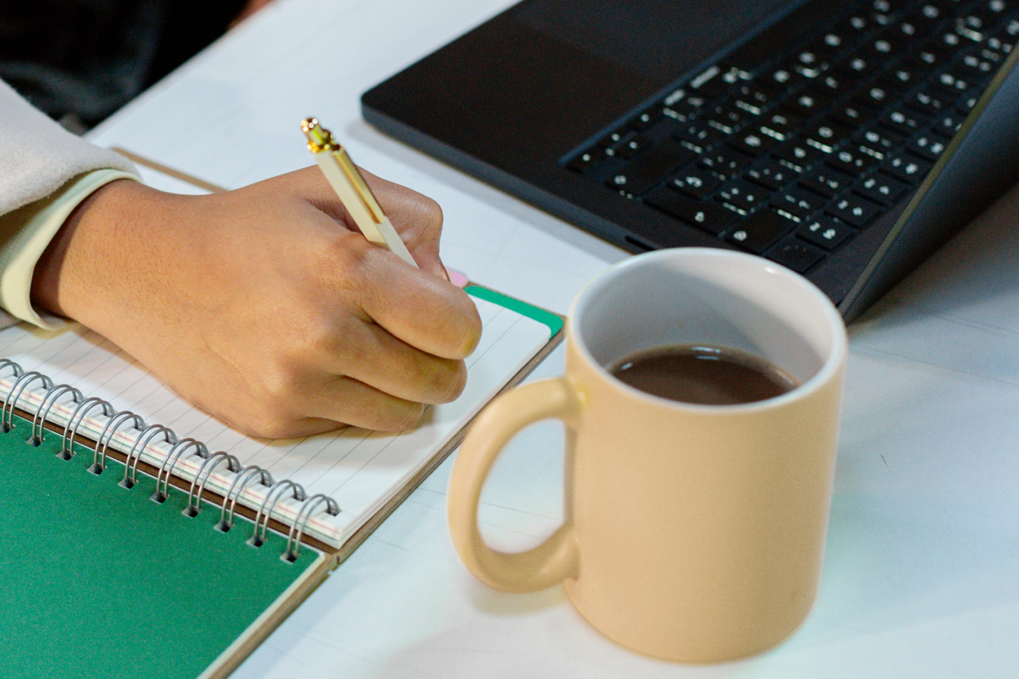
### what's the real distance the beige ceramic mug at pixel (678, 466) to the spiral wire coil at pixel (77, 421)
Reply in plain English.
Straight-line distance, the beige ceramic mug at pixel (678, 466) to the spiral wire coil at pixel (77, 421): 8 inches.

### How far from the sleeve cuff at pixel (21, 245) is the laptop keyboard at pixel (834, 94)? Use a full sentence.
The distance from the laptop keyboard at pixel (834, 94) to the sleeve cuff at pixel (21, 245) is 11 inches.

### I'm checking: the beige ceramic mug further than 20 inches from the camera? Answer yes or no.
No

### Is the laptop keyboard nearer the camera than the surface at (297, 342) is? Answer yes or no.
No

